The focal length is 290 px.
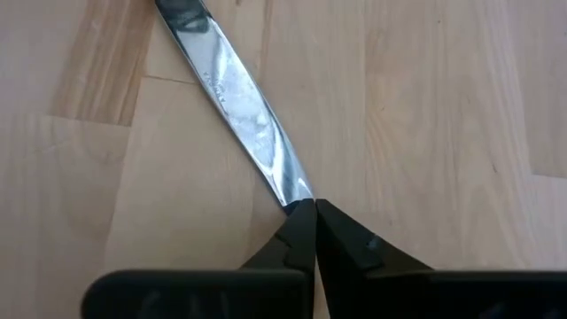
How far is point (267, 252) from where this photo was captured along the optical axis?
0.213 feet

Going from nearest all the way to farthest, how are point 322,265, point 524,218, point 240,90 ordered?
point 322,265 < point 240,90 < point 524,218

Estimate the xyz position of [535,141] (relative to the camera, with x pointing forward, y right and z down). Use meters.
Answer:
(0.143, 0.127, -0.010)

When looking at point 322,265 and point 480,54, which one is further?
point 480,54

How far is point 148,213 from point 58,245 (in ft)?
0.090

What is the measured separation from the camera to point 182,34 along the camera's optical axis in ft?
0.360

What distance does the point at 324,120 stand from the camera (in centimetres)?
12.0

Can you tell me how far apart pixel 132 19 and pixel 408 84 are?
0.121m

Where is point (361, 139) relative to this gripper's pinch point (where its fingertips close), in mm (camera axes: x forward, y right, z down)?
(13, 22, -27)

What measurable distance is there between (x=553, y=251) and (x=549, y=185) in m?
0.031

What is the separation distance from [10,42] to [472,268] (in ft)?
0.643

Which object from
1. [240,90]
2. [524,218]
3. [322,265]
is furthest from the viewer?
[524,218]

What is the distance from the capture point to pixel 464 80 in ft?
0.465

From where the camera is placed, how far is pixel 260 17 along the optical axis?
123 mm

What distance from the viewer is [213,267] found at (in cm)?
9.7

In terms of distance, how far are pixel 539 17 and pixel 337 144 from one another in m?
0.153

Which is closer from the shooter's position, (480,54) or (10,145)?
(10,145)

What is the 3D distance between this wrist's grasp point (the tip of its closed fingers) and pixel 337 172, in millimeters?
19

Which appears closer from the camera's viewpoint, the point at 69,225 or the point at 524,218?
the point at 69,225

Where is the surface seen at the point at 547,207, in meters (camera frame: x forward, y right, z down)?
(0.136, 0.125, 0.023)

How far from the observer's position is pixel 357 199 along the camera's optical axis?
4.54 inches

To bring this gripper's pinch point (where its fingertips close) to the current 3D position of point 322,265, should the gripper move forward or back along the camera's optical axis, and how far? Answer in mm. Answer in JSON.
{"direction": "back", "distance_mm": 21}

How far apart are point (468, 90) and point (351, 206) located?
87 mm

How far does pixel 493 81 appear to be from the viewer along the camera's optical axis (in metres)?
0.146

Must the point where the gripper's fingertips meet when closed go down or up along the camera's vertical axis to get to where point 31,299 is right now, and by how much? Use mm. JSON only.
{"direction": "down", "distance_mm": 23}

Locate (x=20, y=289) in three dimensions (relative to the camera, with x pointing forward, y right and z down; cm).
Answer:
(8.5, -7.9, 3.9)

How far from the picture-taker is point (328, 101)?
0.400 ft
